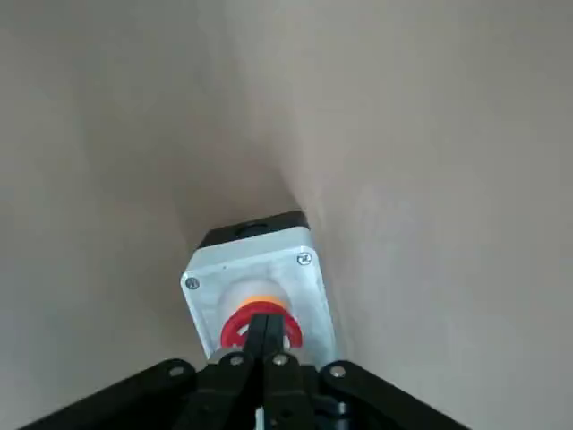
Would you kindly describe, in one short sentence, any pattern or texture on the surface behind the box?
It looks plain and greyish-beige, with soft shadows and no clear pattern.

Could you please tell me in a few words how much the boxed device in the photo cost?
Can't tell from the photo.

From this vantage point, how far off is the spot at pixel 103,208? Use cm. No need to be exact.
Around 23 centimeters.

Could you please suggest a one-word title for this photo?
Button

Is the big red button seen at 235,328 or the spot at pixel 327,42 the nearer one?
The big red button seen at 235,328.

Depth reading at the spot at pixel 477,305? Use cm. No need to be exact.
Around 26 centimeters.

Can you measure the spot at pixel 477,305 to the big red button seen at 235,328? Use cm. No need to be exact.
Around 20 centimeters.

